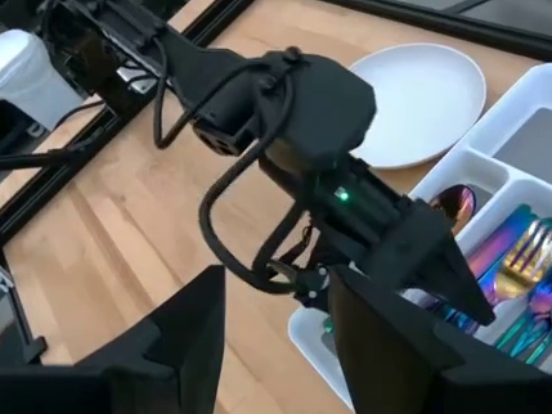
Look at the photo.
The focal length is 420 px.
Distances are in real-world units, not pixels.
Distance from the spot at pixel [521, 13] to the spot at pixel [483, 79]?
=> 143.9 cm
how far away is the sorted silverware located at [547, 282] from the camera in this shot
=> 36.8 cm
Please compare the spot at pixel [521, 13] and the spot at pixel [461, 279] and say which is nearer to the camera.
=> the spot at pixel [461, 279]
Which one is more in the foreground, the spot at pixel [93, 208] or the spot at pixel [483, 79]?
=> the spot at pixel [483, 79]
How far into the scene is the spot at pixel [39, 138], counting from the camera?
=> 265.5 cm
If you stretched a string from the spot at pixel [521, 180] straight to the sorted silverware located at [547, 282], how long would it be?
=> 9.5 cm
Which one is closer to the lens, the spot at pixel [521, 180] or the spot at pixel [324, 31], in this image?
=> the spot at pixel [521, 180]
